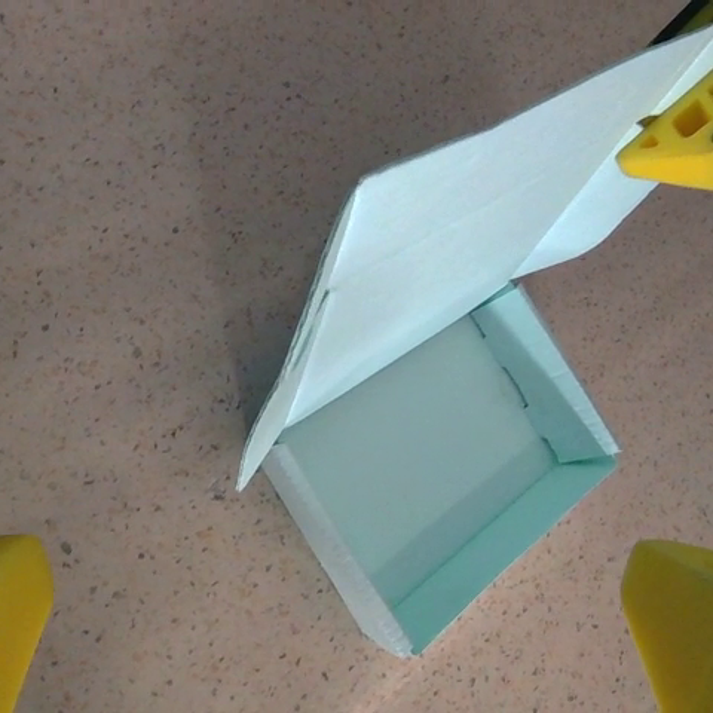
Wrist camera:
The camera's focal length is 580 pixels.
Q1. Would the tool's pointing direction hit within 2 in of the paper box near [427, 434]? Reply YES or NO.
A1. NO

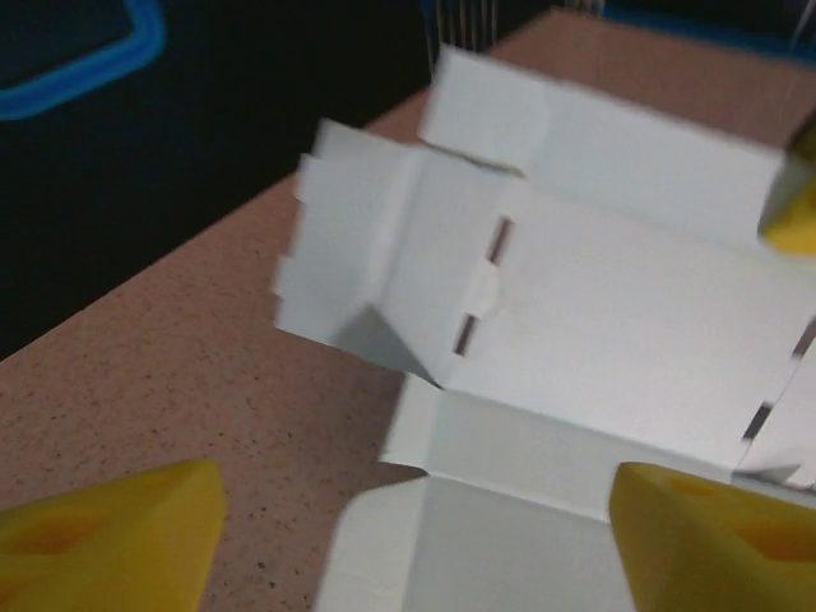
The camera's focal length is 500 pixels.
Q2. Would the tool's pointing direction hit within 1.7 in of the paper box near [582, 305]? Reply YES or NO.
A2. NO

